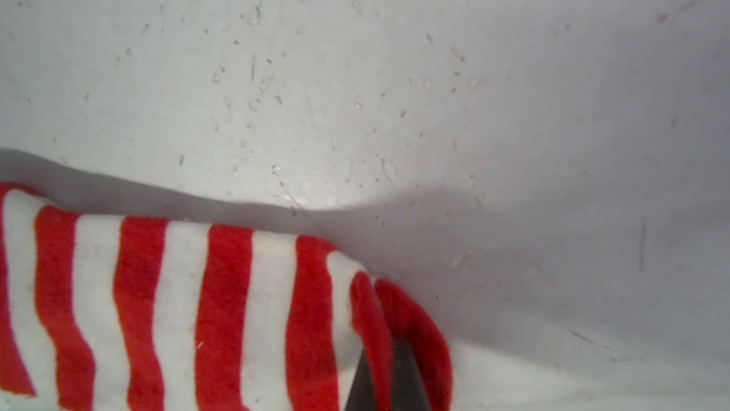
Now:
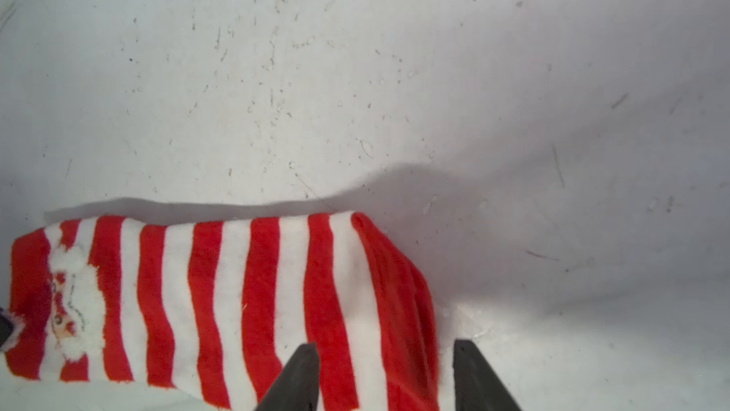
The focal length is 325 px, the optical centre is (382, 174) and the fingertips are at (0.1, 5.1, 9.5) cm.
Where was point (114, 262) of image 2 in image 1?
out of view
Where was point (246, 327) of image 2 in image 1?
[202, 369]
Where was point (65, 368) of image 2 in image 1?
out of view
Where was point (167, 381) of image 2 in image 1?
[86, 407]
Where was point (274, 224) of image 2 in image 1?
[245, 238]
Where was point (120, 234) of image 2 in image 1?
[2, 214]
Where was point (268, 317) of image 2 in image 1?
[233, 362]
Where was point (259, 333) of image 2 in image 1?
[220, 381]
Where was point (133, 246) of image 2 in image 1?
[25, 236]
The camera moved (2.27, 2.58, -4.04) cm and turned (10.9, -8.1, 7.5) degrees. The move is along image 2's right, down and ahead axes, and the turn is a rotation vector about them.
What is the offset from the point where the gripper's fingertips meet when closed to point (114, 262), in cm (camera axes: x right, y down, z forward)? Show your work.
In image 1: out of view, so can't triangulate
Depth by eye: about 16.7 cm
Right of the camera: about -13.8 cm
Down from the camera: about 4.2 cm
Offset = (right, down, depth) - fingertips = (-13.8, 4.2, 16.7) - (0.1, 5.1, 9.5) = (-13.9, -0.9, 7.2) cm
If I closed now, would that point be between the fingertips? no
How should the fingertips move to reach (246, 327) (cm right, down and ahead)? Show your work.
In image 1: (202, 369)
Lens distortion: small
Without the rotation = (202, 369) rotated by (-10.9, 8.1, -7.5) degrees = (269, 470)
Parallax in y = 470 - 327 = 143 px
Pixels from centre = 470 - 174 = 296 px
Depth = (focal length * move down - pixels from centre * move ahead) / parallax = (325 * 2.58 - 296 * (-4.04)) / 143 = (838.5 - (-1195.84)) / 143 = 2034.34 / 143 = 14.2 cm
Right of the camera: about -6.0 cm
Down from the camera: about 6.3 cm
Offset = (right, down, depth) - fingertips = (-6.0, 6.3, 14.2) - (0.1, 5.1, 9.5) = (-6.1, 1.2, 4.7) cm
If I closed now, would that point be between the fingertips? no
